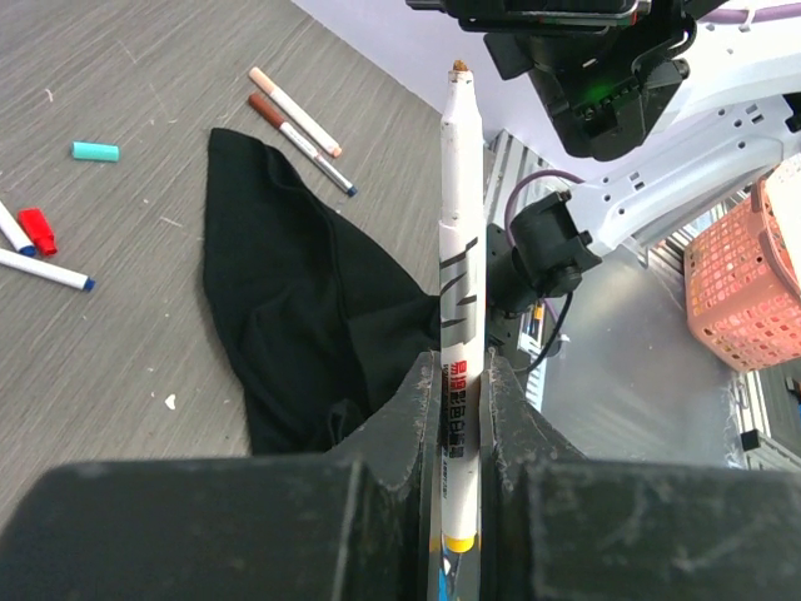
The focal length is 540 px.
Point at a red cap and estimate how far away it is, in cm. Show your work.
Position in the image: (38, 229)
Opposite edges: (26, 209), (52, 256)
Size in pixels = √((52 - 26)² + (256 - 209)²) = 54 px
Physical size ≈ 3.8 cm
Distance = focal length × physical size / size in pixels = 540 × 3.8 / 54 = 38.0 cm
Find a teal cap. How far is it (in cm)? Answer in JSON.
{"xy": [95, 152], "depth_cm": 42.0}
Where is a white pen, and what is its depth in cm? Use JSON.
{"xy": [459, 237], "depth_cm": 11.1}
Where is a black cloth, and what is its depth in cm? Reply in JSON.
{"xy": [297, 326], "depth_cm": 44.0}
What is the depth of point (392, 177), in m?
0.621
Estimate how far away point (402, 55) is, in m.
0.723
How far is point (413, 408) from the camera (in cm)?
10.0
